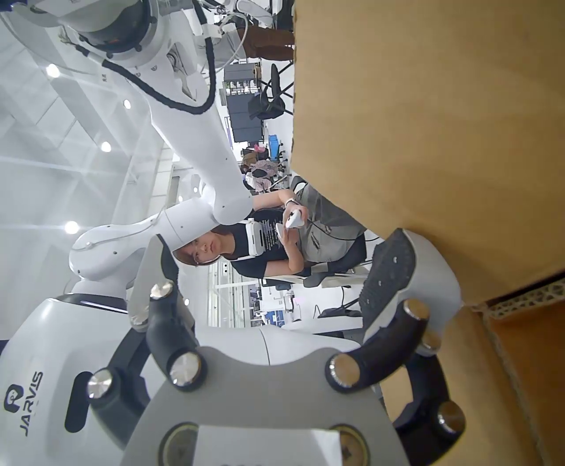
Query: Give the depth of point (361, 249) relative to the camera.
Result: 89.3 cm
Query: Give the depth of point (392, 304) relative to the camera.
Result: 7.3 cm
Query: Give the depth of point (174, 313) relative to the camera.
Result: 7.6 cm
